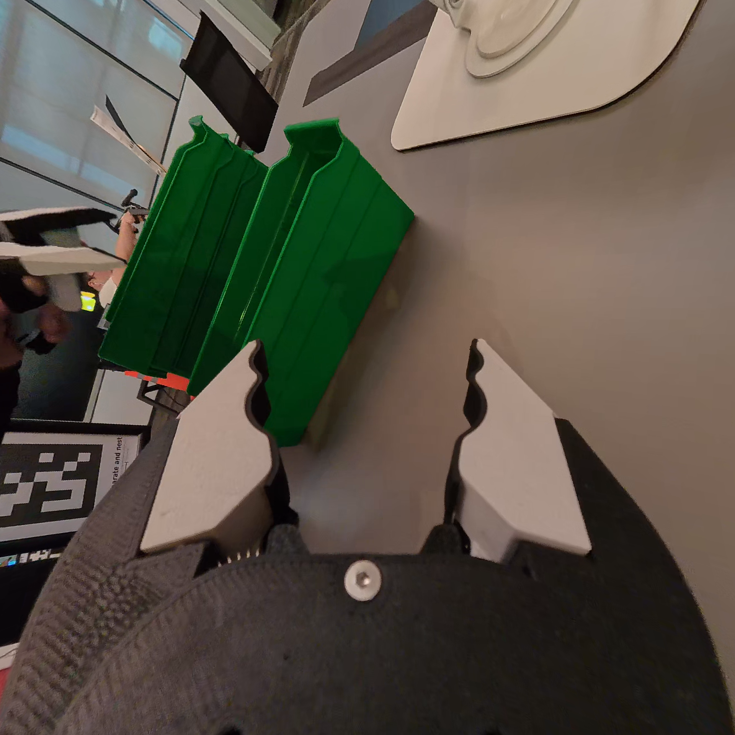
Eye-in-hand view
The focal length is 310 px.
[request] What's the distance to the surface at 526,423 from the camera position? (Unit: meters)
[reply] About 0.086 m.
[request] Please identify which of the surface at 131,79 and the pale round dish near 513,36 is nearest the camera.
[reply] The pale round dish near 513,36.
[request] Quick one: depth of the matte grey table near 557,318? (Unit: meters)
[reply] About 0.178 m.
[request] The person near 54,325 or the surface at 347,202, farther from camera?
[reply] The person near 54,325.
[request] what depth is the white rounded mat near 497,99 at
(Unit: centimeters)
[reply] About 23.2 cm.
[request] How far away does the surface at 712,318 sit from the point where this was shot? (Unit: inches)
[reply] About 5.2 in.
